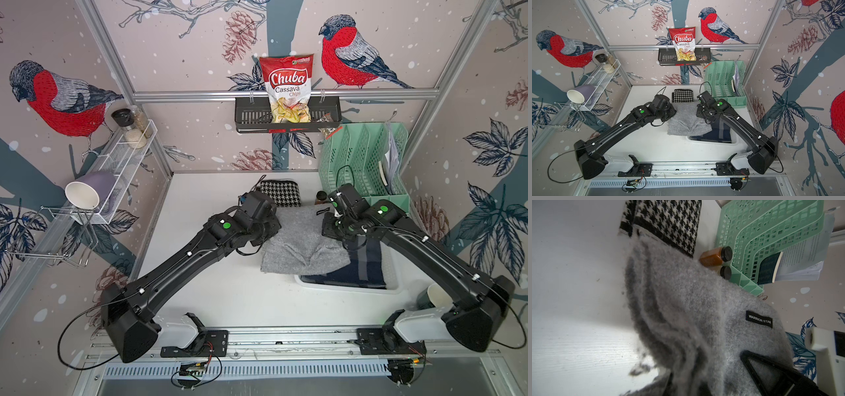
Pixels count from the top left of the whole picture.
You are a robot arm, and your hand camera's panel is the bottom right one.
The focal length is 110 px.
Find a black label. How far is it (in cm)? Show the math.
Position in the image: (759, 319)
Opposite edges: (745, 314), (772, 323)
Apparent size = √((772 − 745)² + (323 − 314)²) = 28 px
Physical size ≈ 5.5 cm
Distance = focal length × physical size ÷ apparent size = 110 × 5.5 ÷ 28 = 21.6 cm
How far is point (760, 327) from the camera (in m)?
0.199
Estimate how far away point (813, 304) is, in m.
0.481
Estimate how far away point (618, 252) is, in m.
0.249
